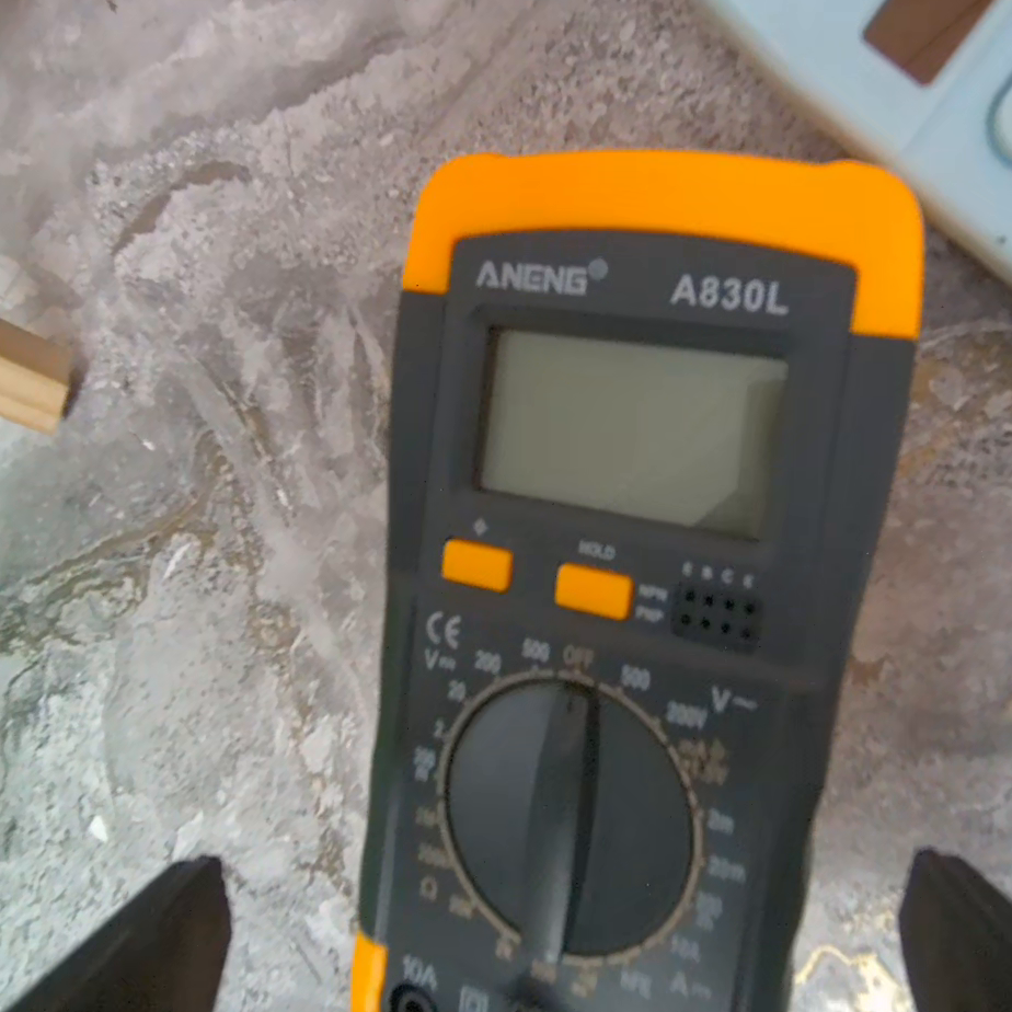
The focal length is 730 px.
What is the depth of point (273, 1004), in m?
0.163
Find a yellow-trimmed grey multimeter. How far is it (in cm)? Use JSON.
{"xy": [660, 326], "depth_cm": 9.8}
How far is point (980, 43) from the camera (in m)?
0.091
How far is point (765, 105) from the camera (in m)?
0.122
